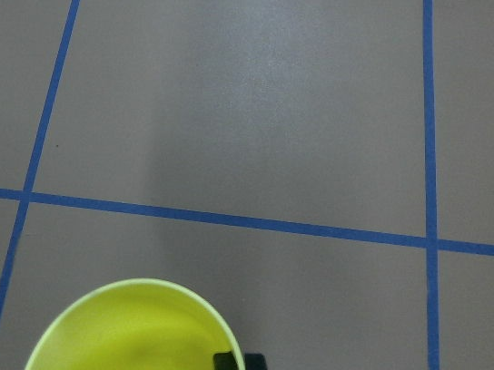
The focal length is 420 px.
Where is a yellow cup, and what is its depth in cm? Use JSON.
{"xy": [132, 324], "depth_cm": 21.0}
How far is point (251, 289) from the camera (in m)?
0.39
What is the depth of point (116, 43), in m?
0.48
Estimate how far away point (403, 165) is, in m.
0.42
